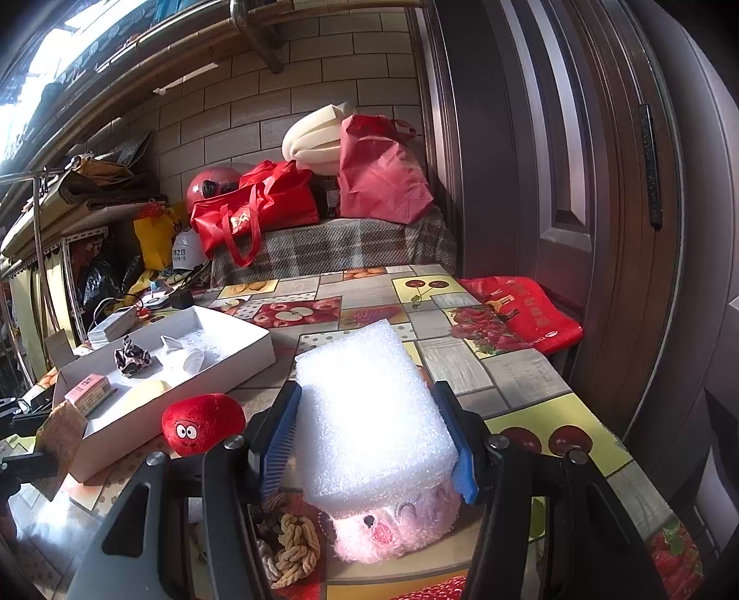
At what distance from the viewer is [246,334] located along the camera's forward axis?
350 mm

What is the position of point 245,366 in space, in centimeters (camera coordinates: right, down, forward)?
(-13.5, 6.0, 29.8)

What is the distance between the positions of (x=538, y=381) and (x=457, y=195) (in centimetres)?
63.4

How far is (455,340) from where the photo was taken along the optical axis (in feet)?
1.111

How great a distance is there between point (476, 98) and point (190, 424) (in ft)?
2.965

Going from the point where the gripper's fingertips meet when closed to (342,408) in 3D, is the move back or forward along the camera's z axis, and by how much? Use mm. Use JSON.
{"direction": "back", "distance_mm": 29}

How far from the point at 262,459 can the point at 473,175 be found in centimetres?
79.3

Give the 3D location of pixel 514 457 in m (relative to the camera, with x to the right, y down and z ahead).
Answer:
(0.042, 0.040, 0.064)

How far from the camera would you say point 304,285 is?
0.623m

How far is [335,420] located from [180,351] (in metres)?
0.296

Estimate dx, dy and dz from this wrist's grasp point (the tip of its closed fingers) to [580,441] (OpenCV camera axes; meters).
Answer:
(0.167, 0.064, 0.030)

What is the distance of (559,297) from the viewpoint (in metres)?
0.557

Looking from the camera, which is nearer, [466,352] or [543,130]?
[466,352]

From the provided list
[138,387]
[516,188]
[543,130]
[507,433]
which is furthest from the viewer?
[516,188]

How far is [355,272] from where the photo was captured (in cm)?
64.9

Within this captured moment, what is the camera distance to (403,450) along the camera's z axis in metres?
0.077

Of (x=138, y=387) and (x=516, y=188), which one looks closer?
(x=138, y=387)

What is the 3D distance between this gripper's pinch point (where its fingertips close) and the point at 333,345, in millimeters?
28

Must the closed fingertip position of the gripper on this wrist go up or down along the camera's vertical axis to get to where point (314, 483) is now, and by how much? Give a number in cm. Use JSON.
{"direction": "down", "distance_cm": 1.9}

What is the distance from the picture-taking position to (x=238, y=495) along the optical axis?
5.5cm

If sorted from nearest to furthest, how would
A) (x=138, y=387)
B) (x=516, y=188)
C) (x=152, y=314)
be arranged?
(x=138, y=387) < (x=152, y=314) < (x=516, y=188)

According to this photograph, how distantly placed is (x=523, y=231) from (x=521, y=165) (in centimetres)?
19.0

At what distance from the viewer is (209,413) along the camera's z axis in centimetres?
17.1

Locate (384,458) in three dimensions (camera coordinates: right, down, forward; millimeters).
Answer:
(5, 44, 78)

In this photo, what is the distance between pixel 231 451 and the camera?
0.227 ft

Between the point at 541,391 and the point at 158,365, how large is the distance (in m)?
0.481

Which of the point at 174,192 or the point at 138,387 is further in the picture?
the point at 174,192
